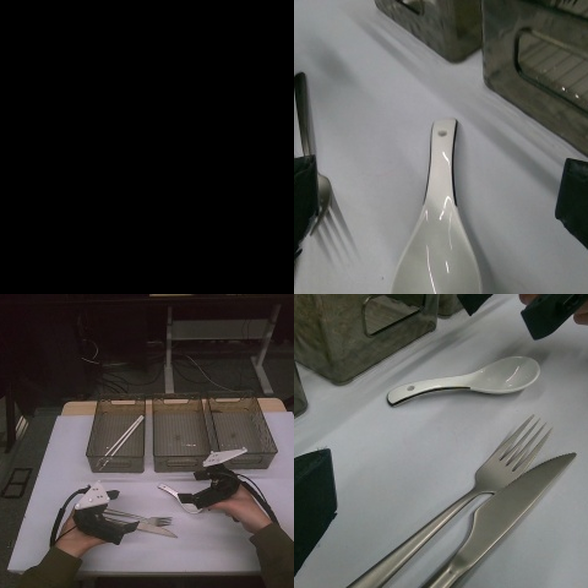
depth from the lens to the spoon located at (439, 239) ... 144 mm
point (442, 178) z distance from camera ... 159 mm
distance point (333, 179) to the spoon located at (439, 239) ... 86 mm
